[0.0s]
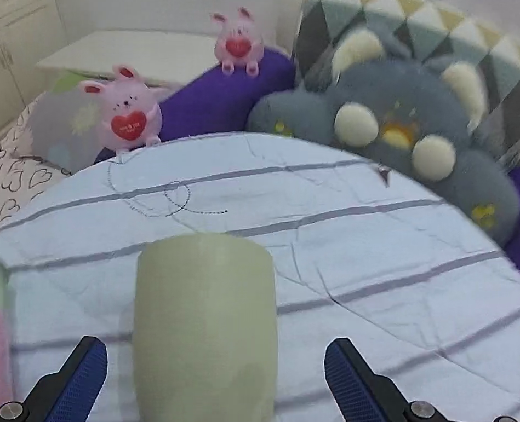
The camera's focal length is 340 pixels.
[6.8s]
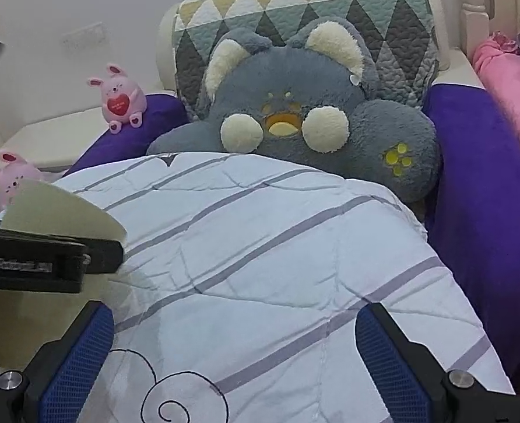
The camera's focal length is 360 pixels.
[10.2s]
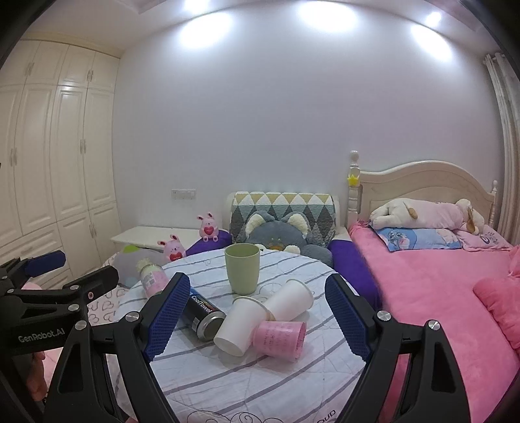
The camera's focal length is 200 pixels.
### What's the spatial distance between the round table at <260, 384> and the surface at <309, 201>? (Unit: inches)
44 in.

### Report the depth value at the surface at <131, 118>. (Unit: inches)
58 in.

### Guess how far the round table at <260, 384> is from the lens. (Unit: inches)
8 in.

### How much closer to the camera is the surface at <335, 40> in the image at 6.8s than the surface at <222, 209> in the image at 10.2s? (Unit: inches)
34 in.

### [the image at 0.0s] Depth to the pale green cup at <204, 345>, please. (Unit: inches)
5 in.

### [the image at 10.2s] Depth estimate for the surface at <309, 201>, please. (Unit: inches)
48 in.

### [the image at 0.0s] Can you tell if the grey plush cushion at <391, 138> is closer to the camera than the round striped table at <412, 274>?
No.

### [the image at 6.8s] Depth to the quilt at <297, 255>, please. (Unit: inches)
8 in.

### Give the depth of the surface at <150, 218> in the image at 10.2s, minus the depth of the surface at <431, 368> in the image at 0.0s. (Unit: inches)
61 in.

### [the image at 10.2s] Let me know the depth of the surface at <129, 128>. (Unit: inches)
59 in.

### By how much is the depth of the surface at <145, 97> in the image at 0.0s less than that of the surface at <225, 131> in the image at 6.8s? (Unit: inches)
10 in.

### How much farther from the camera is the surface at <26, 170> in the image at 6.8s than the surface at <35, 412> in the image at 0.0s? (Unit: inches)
19 in.

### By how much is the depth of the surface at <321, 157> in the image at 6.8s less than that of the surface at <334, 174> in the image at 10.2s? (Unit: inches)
22 in.

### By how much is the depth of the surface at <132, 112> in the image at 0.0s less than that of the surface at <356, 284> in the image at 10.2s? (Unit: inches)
7 in.

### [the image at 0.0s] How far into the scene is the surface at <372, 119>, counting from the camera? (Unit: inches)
26 in.

